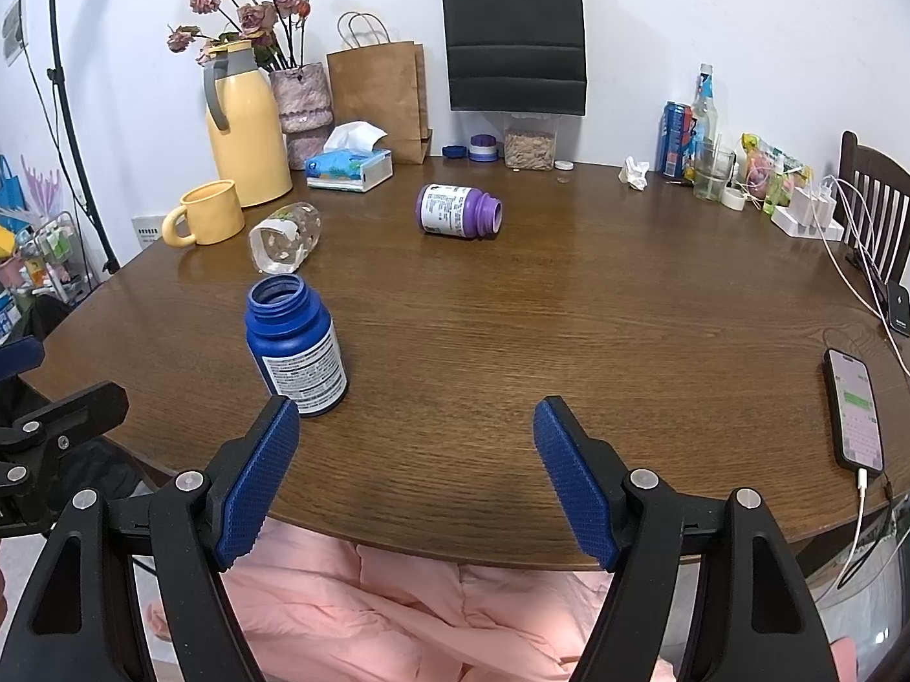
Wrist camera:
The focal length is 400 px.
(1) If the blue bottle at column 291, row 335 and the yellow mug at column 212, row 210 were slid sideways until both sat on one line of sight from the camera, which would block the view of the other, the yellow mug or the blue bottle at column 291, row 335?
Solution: the blue bottle
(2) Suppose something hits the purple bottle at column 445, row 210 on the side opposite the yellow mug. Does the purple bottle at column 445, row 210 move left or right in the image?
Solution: left
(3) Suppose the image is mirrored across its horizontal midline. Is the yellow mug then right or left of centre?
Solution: left
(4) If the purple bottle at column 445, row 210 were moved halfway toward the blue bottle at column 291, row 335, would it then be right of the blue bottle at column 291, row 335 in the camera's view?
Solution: yes
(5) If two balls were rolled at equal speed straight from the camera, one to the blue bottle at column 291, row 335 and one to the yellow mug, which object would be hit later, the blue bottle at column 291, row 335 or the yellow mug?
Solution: the yellow mug
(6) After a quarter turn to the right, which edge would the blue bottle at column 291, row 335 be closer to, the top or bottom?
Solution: top
